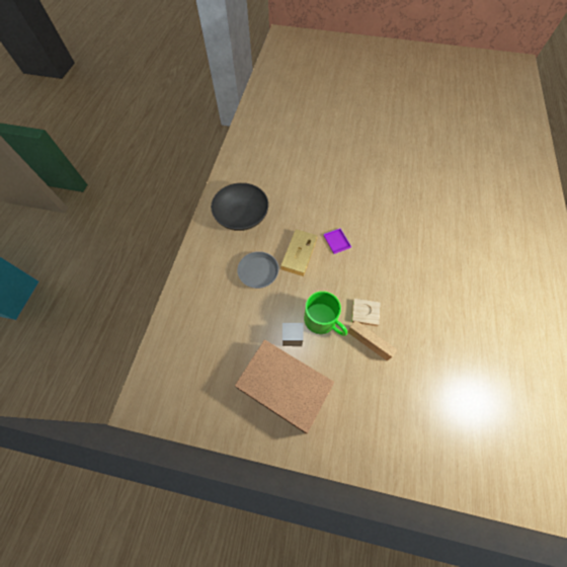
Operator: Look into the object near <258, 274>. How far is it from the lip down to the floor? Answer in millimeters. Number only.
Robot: 17
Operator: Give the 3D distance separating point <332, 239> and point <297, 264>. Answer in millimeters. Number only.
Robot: 140
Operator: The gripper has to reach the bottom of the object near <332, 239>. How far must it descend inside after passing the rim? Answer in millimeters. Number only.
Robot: 8
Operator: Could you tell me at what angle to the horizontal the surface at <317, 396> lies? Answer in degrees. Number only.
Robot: 0
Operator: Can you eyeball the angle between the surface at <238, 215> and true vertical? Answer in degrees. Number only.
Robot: 90
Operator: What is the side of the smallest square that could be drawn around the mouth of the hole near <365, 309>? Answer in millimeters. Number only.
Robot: 30
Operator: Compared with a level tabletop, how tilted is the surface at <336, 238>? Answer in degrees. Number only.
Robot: 1
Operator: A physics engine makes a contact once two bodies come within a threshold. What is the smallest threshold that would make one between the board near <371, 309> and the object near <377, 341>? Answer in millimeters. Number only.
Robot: 8
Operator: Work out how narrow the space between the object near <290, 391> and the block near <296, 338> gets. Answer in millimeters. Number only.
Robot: 19
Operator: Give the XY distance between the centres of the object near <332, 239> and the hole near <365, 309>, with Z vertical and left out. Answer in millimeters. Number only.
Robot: 216
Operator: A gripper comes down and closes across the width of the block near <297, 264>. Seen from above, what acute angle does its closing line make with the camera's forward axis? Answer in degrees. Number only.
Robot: 71
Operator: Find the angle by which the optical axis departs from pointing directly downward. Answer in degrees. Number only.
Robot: 25
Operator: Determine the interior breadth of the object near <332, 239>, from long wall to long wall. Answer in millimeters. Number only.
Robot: 51
